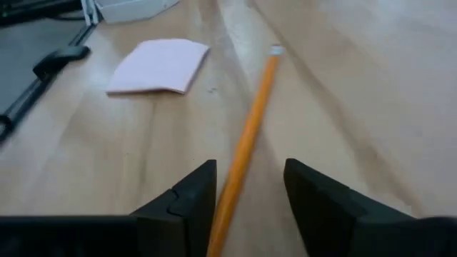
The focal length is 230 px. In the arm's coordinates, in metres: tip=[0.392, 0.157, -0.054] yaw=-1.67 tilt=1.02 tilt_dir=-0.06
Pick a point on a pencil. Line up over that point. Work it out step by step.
Pencil: pixel (246, 145)
Where the gripper would land: (251, 175)
Error right in the picture ≈ -0.002 m
Error up in the picture ≈ 0.017 m
Picture right, in the arm's axes = (cos(yaw), sin(yaw)) = (cos(-1.67), sin(-1.67)) = (-0.099, -0.995)
Picture up, in the arm's axes = (-sin(yaw), cos(yaw)) = (0.995, -0.099)
Move = error right × picture right + error up × picture up = -0.002 × (-0.099, -0.995) + 0.017 × (0.995, -0.099) = (0.017, 0.000) m
Goal = tip + move = (0.392, 0.157) + (0.017, 0.000) = (0.409, 0.157) m
Distance to move = √(0.017² + 0.000²) = 0.017 m
Lined up before moving (within 0.02 m)? 0.017 < 0.02, so yes
